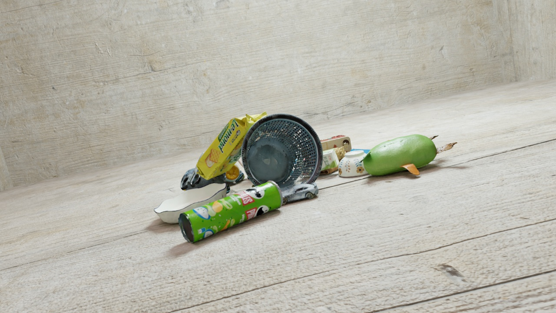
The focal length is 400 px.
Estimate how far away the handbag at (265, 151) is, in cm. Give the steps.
Edge pixels: (279, 118), (279, 176)
True size across the view ≈ 20.2 cm
Size in pixels = 176 - 118 = 58 px
Depth = focal length × true size / size in pixels = 400 × 20.2 / 58 = 139.3 cm
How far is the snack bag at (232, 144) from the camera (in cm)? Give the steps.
Edge pixels: (257, 114), (205, 179)
True size across the view ≈ 24.7 cm
Size in pixels = √((257 - 205)² + (179 - 114)²) = 83 px
Depth = focal length × true size / size in pixels = 400 × 24.7 / 83 = 119.0 cm
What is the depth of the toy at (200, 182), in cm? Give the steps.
Edge pixels: (180, 181), (224, 174)
True size across the view ≈ 14.7 cm
Size in pixels = √((224 - 180)² + (181 - 174)²) = 45 px
Depth = focal length × true size / size in pixels = 400 × 14.7 / 45 = 130.7 cm
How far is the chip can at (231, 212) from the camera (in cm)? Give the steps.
Edge pixels: (180, 230), (281, 192)
True size across the view ≈ 24.6 cm
Size in pixels = √((281 - 180)² + (230 - 192)²) = 108 px
Depth = focal length × true size / size in pixels = 400 × 24.6 / 108 = 91.1 cm
